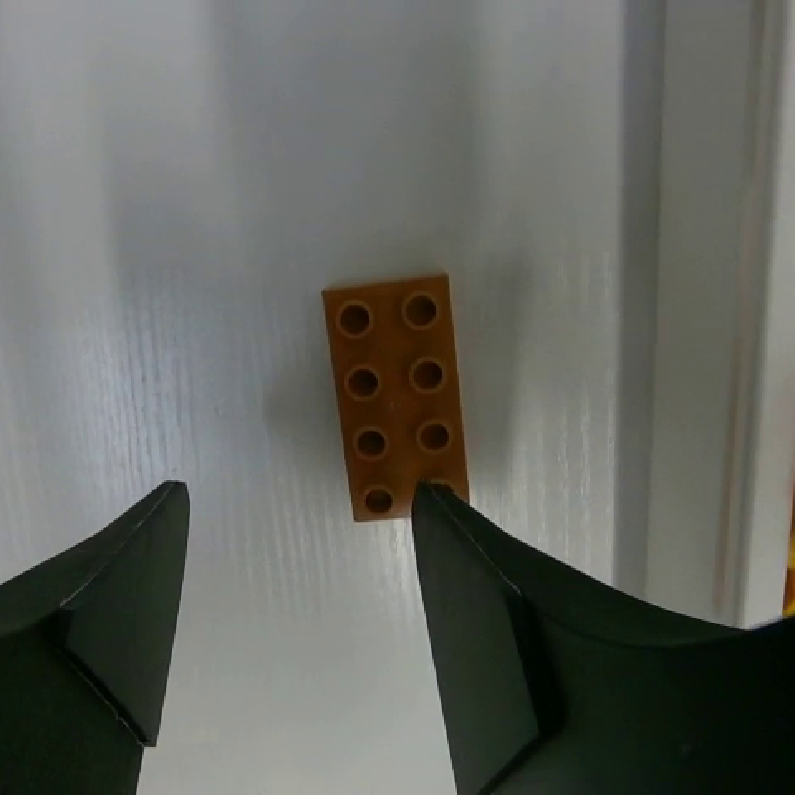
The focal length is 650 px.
The forward distance from the fingertips along the gripper's pointing direction to the brown lego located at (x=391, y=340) is 1.5 in.
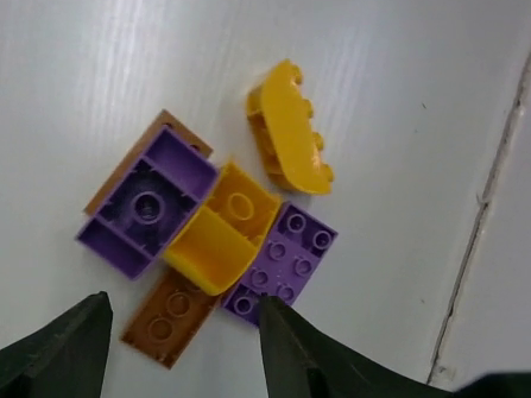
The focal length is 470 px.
The forward distance from the fingertips along the gripper's pointing direction to the yellow lego located at (x=279, y=114) is 3.8 in.
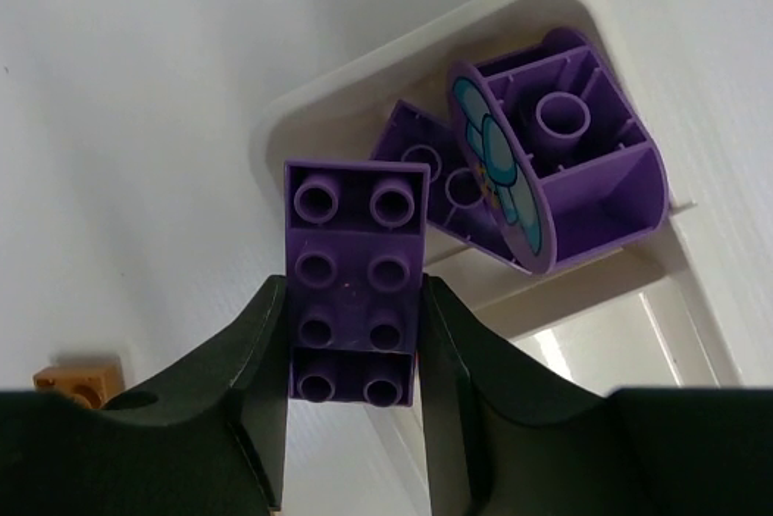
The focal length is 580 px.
The forward distance from the fingertips along the gripper's pointing direction to the brown lego located at (x=88, y=387) is 0.6 in.
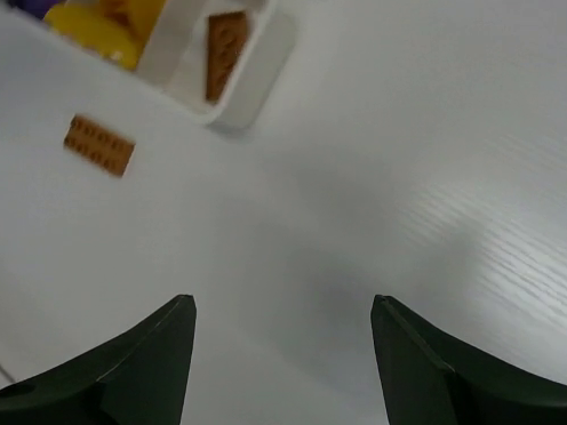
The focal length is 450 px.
The forward distance from the fingertips along the gripper's pointing direction to the brown lego located at (x=101, y=145) is 8.9 in.
